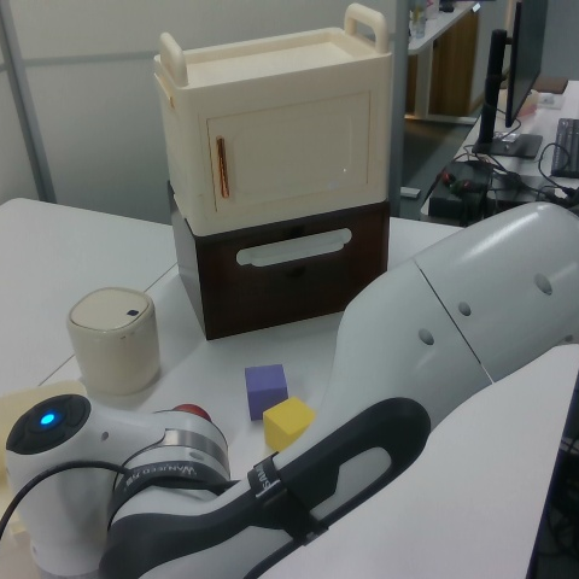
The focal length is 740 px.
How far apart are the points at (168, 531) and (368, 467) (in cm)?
14.1
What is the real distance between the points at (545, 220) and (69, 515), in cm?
40.9
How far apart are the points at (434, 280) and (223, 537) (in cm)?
22.6
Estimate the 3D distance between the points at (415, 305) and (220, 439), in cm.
20.5
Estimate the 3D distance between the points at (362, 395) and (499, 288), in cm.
11.5
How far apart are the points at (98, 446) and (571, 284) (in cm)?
35.7
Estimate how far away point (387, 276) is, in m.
0.539
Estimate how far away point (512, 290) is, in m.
0.487
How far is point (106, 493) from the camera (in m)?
0.583
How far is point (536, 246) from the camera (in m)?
0.489
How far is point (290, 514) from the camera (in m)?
0.491
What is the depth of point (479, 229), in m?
0.518
